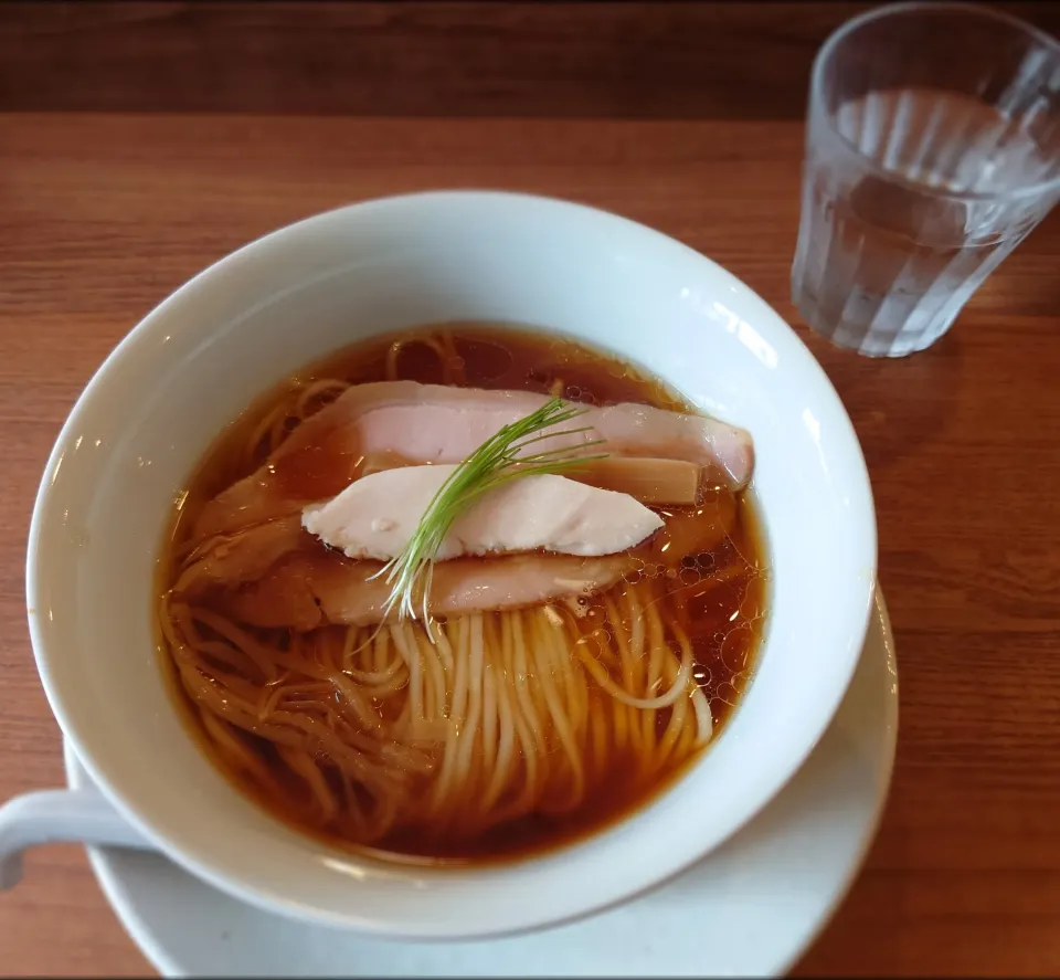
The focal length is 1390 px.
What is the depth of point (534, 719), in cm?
34.8
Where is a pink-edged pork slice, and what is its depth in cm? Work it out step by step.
Pixel: (452, 439)
Edges: (200, 514), (748, 434)
Apparent span = sqrt((748 - 200)**2 + (514 - 434)**2) = 554 px
True span ~ 14.7 cm
Distance = focal length * true span / apparent span = 1390 * 14.7 / 554 = 36.9 cm
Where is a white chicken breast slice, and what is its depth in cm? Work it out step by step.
Pixel: (484, 520)
Edges: (305, 514), (659, 520)
Apparent span = sqrt((659 - 305)**2 + (520 - 514)**2) = 354 px
True span ~ 9.0 cm
Distance = focal length * true span / apparent span = 1390 * 9.0 / 354 = 35.3 cm
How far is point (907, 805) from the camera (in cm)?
33.8
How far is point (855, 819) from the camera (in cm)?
30.9
